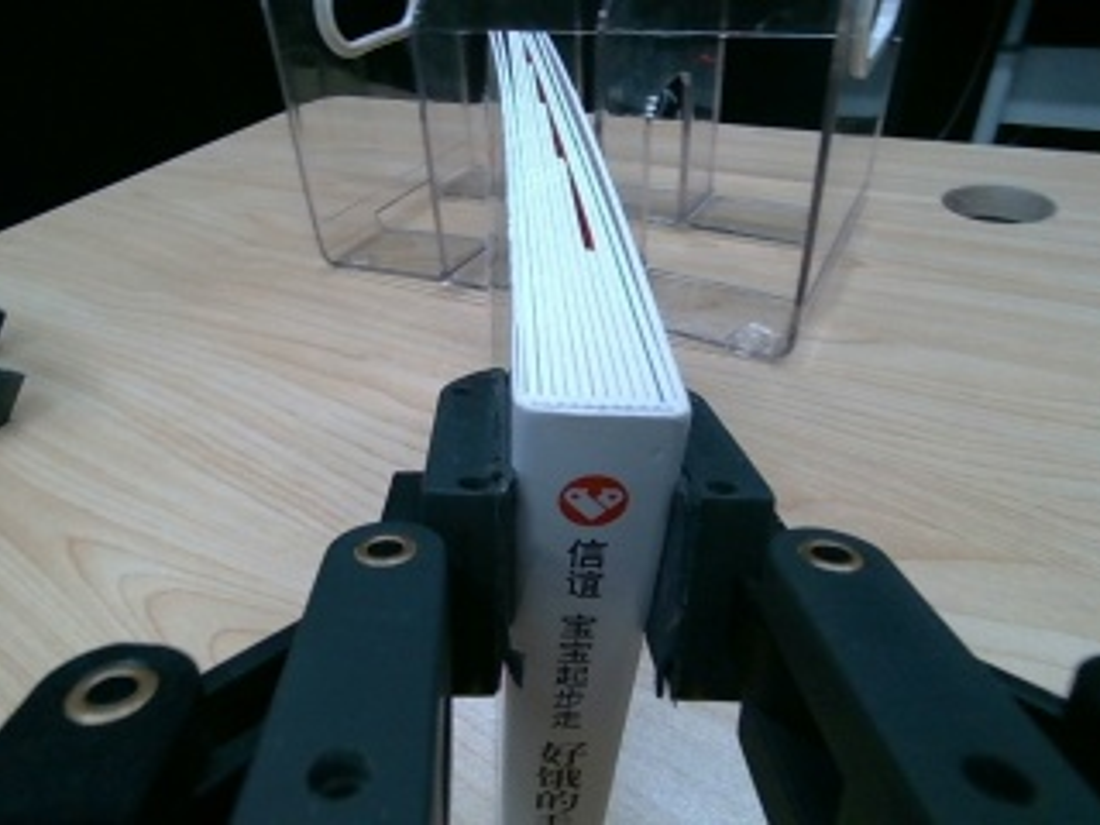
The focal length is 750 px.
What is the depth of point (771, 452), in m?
0.246
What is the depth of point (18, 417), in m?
0.311
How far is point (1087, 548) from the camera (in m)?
0.202
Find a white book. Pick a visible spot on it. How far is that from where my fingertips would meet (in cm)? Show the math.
Where the fingertips would meet: at (563, 455), depth ≈ 11.2 cm
White book: at (599, 417), depth ≈ 7.2 cm
Forward = object depth - fingertip depth = 7.2 - 11.2 = -4.0 cm
Right of the fingertips ≈ 0.0 cm
Down from the fingertips ≈ -0.6 cm
Straight-line distance = √(forward² + right² + down²) = √((-4.0)² + 0.0² + (-0.6)²) = 4.0 cm
